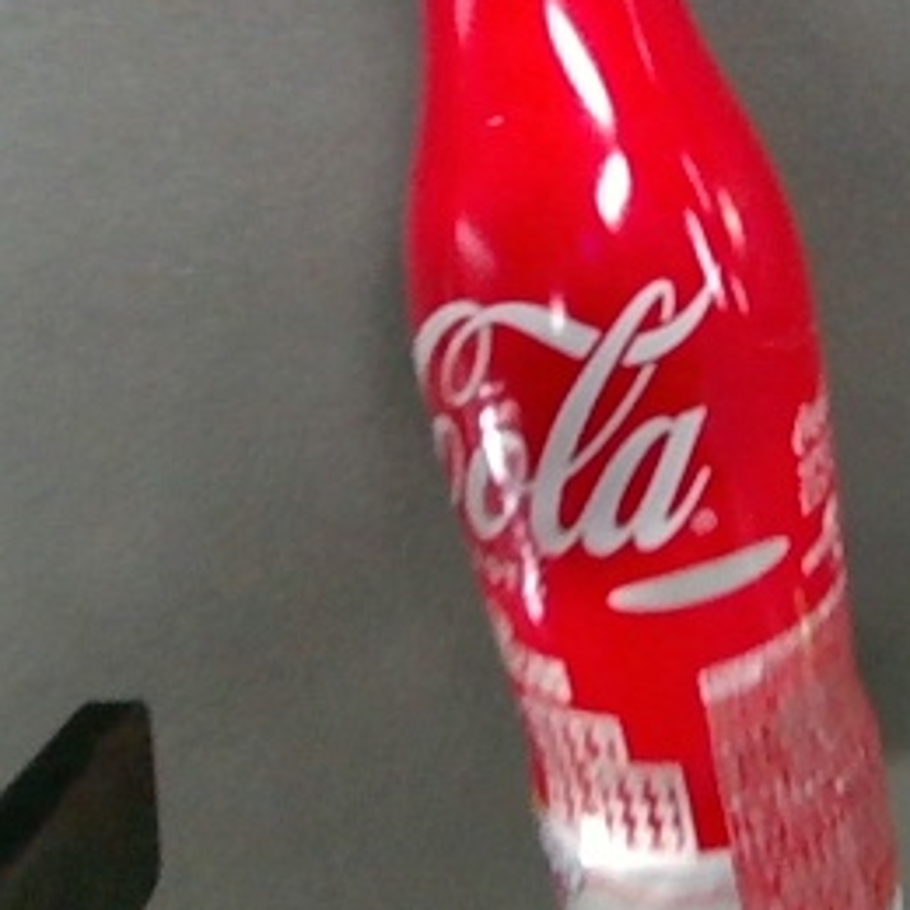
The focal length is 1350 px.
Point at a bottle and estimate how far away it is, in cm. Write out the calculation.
Location: (617, 365)
Opposite edges: (420, 379), (810, 314)
Size in the image = sqrt((810 - 420)^2 + (379 - 314)^2) = 395 px
Physical size: about 4.7 cm
Distance from the camera = focal length * physical size / size in the image = 1350 * 4.7 / 395 = 16.1 cm
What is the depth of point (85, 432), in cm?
19.9
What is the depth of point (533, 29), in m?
0.15
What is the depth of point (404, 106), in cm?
18.8
